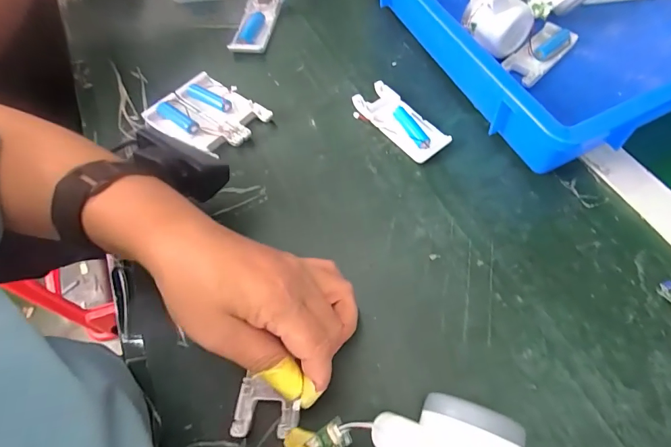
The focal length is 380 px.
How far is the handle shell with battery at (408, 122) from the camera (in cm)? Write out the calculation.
Opposite edges: (356, 94), (434, 156)
True span: about 9.8 cm
Span in pixels = sqrt((434 - 356)^2 + (156 - 94)^2) = 100 px
Depth = focal length * true span / span in pixels = 380 * 9.8 / 100 = 37.2 cm
